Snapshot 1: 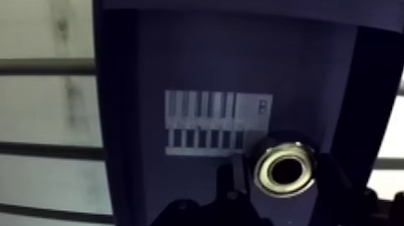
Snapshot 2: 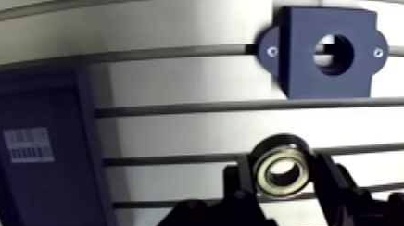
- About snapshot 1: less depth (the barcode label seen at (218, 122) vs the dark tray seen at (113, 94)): The dark tray
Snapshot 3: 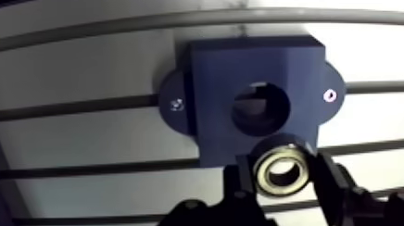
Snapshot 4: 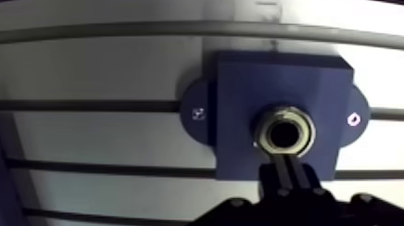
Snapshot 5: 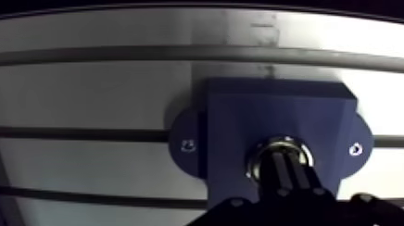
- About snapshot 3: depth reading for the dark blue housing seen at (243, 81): 0.194 metres
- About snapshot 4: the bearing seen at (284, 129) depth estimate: 0.193 metres
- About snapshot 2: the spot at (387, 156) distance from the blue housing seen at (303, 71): 0.147 metres
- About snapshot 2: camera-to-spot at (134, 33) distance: 0.286 metres
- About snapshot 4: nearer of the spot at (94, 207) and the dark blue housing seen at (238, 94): The dark blue housing seen at (238, 94)
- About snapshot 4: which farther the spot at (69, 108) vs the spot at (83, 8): The spot at (69, 108)
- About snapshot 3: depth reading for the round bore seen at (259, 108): 0.226 metres
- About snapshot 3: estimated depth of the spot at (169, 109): 0.217 metres
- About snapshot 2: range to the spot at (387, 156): 0.331 metres
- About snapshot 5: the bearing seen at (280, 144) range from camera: 0.172 metres
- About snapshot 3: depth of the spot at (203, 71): 0.191 metres
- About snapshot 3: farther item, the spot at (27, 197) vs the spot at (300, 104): The spot at (27, 197)
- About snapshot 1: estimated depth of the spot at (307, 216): 0.201 metres
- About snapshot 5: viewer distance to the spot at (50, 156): 0.219 metres
